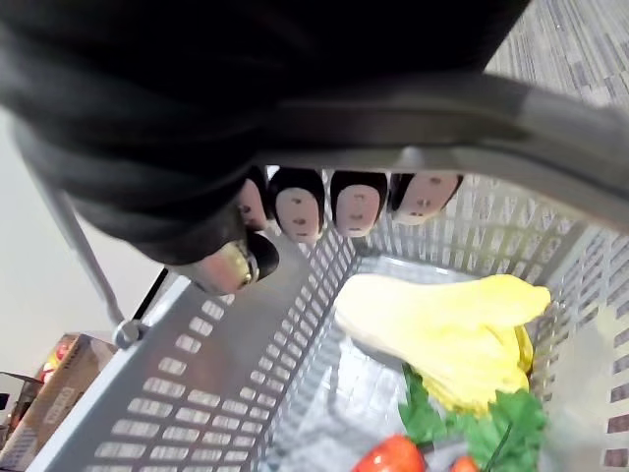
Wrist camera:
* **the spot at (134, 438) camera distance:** 15.2cm.
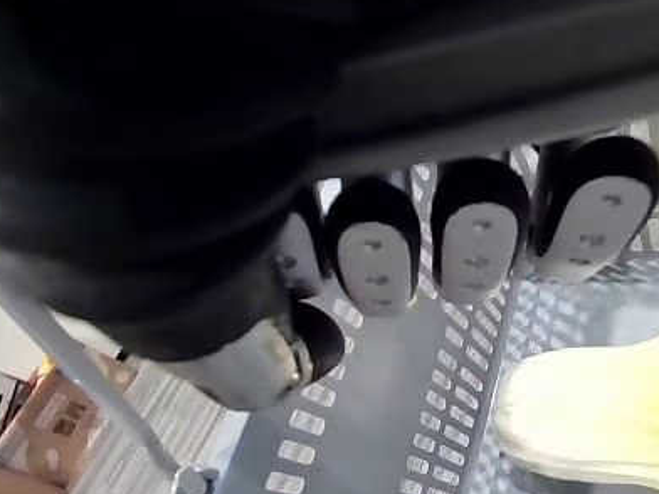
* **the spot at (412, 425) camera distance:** 24.0cm.
